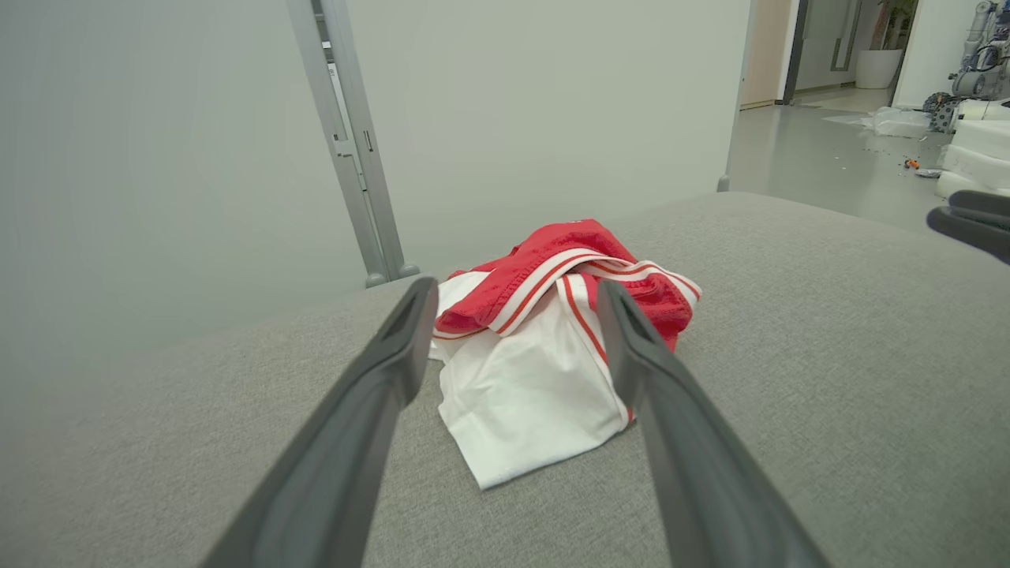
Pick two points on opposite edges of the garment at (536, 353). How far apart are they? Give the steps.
True size ~ 18.1 cm
Edge pixels: (441, 403), (685, 277)
Size in pixels = sqrt((685 - 441)**2 + (403 - 277)**2) = 275 px
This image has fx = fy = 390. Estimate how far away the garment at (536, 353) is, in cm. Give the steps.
Distance from the camera = focal length * true size / size in pixels = 390 * 18.1 / 275 = 25.7 cm
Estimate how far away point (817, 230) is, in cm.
47.0
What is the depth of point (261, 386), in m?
0.302
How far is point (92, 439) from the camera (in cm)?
27.0
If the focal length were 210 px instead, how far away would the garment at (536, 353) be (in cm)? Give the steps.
Distance from the camera = focal length * true size / size in pixels = 210 * 18.1 / 275 = 13.8 cm
